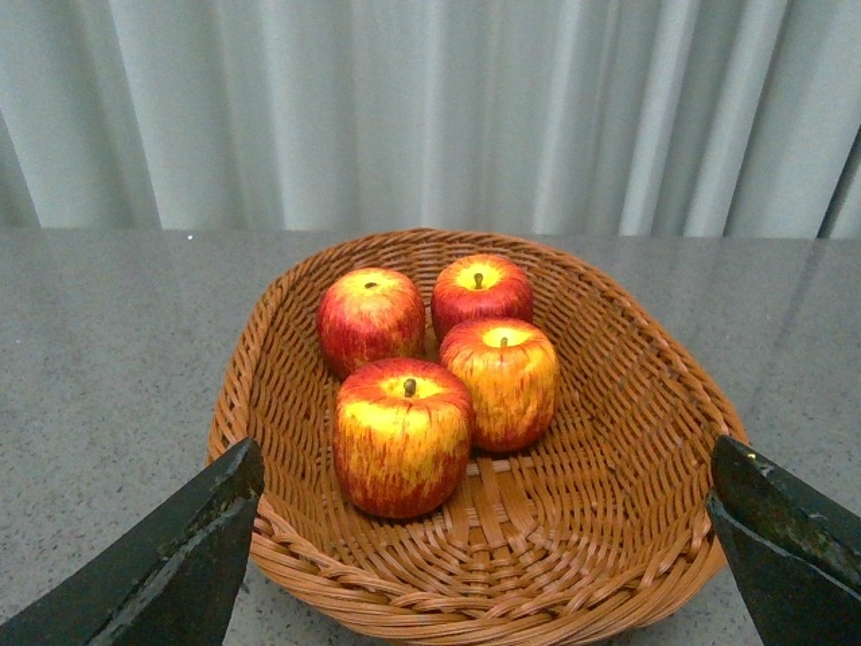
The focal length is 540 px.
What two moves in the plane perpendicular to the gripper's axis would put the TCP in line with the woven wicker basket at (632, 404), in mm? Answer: 104 millimeters to the right and 115 millimeters down
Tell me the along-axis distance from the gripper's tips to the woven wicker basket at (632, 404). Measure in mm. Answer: approx. 160 millimeters
